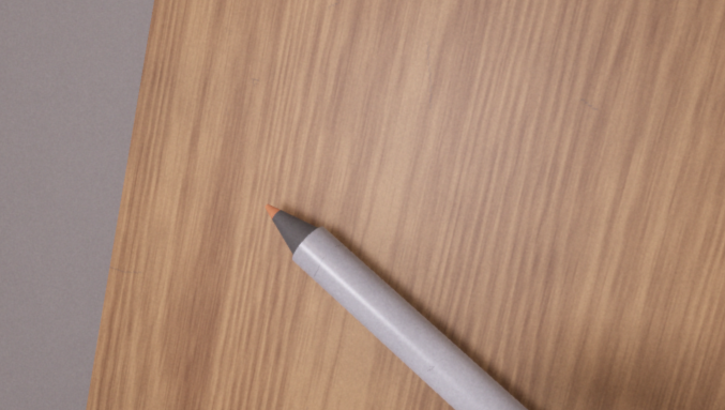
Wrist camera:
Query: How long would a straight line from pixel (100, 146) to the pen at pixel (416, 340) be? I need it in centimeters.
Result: 10.5 cm
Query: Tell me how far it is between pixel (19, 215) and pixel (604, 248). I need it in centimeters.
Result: 16.3 cm
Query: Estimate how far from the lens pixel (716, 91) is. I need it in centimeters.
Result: 14.7 cm
